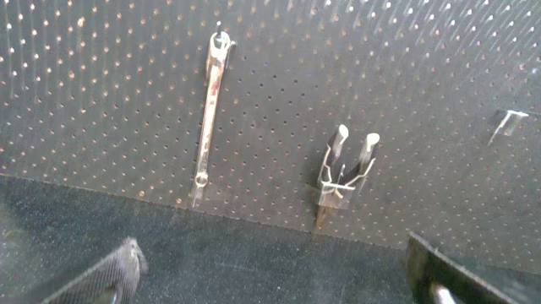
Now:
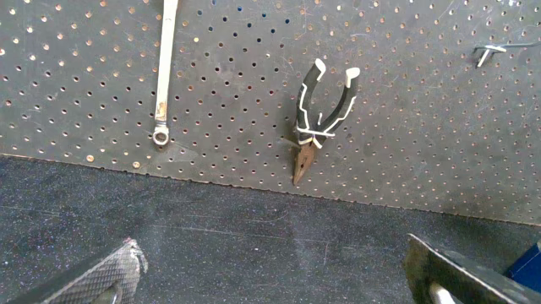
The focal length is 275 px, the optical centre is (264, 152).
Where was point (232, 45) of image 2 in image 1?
[267, 106]
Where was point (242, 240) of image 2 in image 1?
[266, 278]
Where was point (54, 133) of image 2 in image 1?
[115, 172]
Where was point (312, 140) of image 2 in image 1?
[334, 191]
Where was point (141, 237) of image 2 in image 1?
[182, 271]
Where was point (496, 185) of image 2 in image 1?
[522, 238]
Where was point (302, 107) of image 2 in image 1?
[325, 164]
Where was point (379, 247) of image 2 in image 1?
[394, 293]
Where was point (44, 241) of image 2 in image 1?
hidden
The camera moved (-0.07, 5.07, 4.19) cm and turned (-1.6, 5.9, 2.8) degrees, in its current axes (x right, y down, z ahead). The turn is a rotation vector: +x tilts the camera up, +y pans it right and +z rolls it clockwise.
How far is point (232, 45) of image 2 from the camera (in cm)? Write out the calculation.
Match in image 1: (267, 106)
Lens distortion: small
Without the rotation = (267, 106) rotated by (1.6, -5.9, -2.8) degrees = (236, 98)
Shift in y = 98 − 45 = 53 px
Pixels from centre = 98 − 152 = -54 px
Depth = (focal length × move down − pixels from centre × move ahead) / shift = (275 × 5.07 − (-54) × 4.19) / 53 = (1394.25 − (-226.26)) / 53 = 1620.51 / 53 = 30.6 cm
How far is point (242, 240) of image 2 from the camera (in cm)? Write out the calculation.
Match in image 1: (266, 278)
Lens distortion: small
Without the rotation = (266, 278) rotated by (1.6, -5.9, -2.8) degrees = (244, 270)
Shift in y = 270 − 240 = 30 px
Pixels from centre = 270 − 152 = 118 px
Depth = (focal length × move down − pixels from centre × move ahead) / shift = (275 × 5.07 − 118 × 4.19) / 30 = (1394.25 − 494.42) / 30 = 899.83 / 30 = 30.0 cm
